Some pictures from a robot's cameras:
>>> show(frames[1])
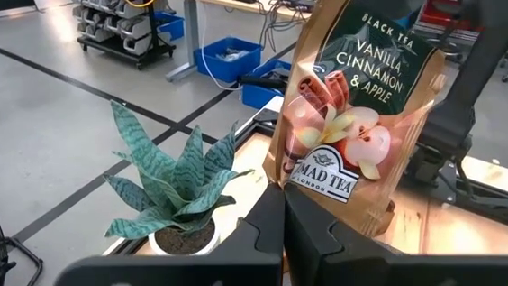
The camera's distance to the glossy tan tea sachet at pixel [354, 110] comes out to 0.4 ft.
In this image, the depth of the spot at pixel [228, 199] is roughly 1.0 ft.
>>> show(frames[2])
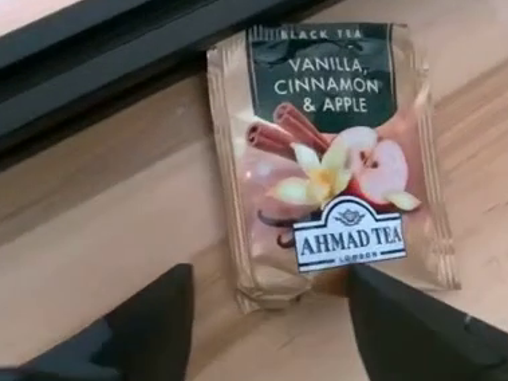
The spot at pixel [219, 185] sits 0.4 ft from the camera.
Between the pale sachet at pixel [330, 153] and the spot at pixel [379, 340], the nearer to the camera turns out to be the spot at pixel [379, 340].
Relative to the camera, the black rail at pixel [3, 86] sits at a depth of 0.3 ft.
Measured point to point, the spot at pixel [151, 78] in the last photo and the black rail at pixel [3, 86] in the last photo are 0.1 ft apart.
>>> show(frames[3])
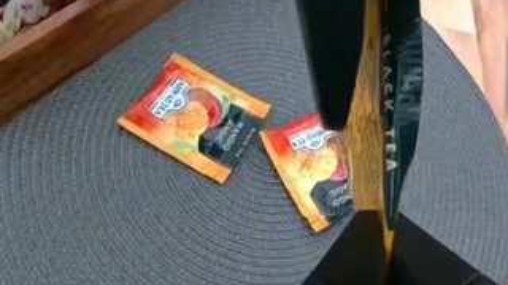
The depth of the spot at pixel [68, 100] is 1.1 ft.
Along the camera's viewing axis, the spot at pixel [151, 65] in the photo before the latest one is 0.3 ft out.
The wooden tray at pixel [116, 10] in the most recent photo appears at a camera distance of 1.1 ft.
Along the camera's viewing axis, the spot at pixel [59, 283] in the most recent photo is 0.9 ft out.
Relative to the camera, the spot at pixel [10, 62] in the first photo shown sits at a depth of 9.2 ft.
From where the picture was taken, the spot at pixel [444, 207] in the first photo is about 1.8 ft away.
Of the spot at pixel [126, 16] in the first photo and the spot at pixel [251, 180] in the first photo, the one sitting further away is the spot at pixel [126, 16] in the first photo.
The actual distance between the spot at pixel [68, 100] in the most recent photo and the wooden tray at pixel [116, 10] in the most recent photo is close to 0.2 ft.
